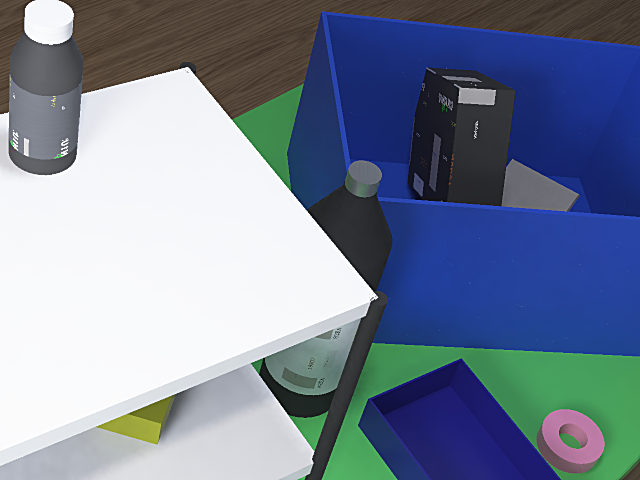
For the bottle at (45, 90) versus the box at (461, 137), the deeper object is the box.
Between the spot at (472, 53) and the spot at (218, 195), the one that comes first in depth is the spot at (218, 195).
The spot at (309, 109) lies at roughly 1.39 metres from the camera.
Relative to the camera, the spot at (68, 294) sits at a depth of 0.76 metres.
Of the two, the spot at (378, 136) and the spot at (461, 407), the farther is the spot at (378, 136).
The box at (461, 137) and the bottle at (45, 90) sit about 0.61 metres from each other.
